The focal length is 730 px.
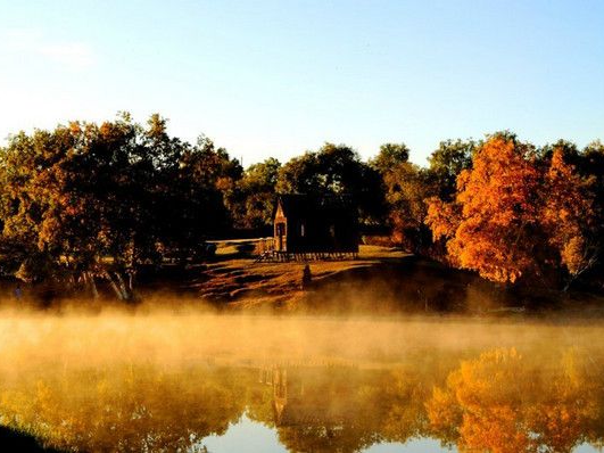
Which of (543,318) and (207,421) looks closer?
(207,421)

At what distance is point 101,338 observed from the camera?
165 ft

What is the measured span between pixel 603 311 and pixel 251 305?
33.1 m

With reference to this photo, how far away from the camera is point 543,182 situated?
6670cm

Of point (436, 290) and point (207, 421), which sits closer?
point (207, 421)

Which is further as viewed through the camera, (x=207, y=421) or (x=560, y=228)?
(x=560, y=228)

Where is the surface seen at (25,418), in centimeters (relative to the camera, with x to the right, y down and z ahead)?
(-1049, 728, 2743)

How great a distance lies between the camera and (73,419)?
2779 cm

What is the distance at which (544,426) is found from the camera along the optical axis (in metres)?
27.9

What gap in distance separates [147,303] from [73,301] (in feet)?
22.3

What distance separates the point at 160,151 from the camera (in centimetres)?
6666

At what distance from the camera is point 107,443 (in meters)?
24.8

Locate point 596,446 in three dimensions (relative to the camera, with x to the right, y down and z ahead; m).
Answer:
(10.41, 7.78, 25.76)

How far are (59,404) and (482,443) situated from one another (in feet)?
56.3

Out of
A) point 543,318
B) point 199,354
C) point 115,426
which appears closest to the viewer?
point 115,426

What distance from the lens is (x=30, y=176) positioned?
6434cm

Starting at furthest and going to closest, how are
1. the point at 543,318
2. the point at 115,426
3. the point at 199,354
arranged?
the point at 543,318 → the point at 199,354 → the point at 115,426

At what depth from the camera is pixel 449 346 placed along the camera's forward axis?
1840 inches

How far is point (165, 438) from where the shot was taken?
25.7 meters

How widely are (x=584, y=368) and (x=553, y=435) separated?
14.5 metres

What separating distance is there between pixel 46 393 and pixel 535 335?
35.1m

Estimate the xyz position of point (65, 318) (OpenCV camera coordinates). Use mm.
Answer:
(-19715, 7631, 60241)

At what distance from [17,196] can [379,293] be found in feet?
111
